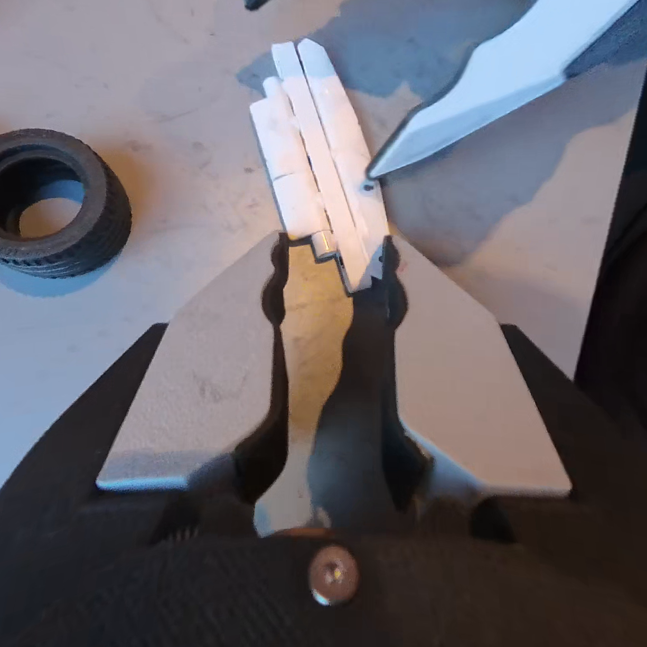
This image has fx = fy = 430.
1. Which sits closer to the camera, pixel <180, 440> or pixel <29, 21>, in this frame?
Pixel <180, 440>
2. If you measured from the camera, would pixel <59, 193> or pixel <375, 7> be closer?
Pixel <59, 193>
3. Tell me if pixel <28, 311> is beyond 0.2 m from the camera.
No
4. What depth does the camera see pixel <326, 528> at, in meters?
0.146 m
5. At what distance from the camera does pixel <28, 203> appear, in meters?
0.144 m
